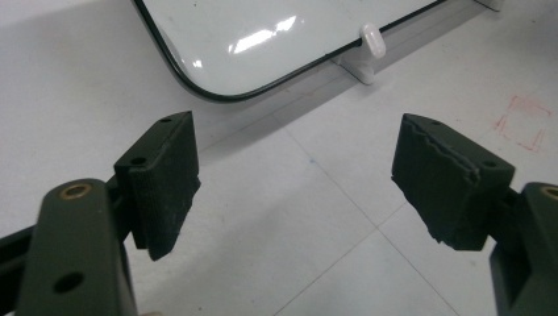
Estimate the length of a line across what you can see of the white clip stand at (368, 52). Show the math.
True size ≈ 3.1 cm
Edges: (351, 73), (382, 37)
Size in pixels = √((382 − 351)² + (73 − 37)²) = 48 px
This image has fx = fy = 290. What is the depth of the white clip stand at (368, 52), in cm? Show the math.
Distance from the camera = focal length × true size / size in pixels = 290 × 3.1 / 48 = 18.7 cm
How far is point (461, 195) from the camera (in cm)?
7.4
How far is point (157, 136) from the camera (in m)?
0.086
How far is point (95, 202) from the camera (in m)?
0.067
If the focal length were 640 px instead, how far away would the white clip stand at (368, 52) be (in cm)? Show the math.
Distance from the camera = focal length × true size / size in pixels = 640 × 3.1 / 48 = 41.3 cm
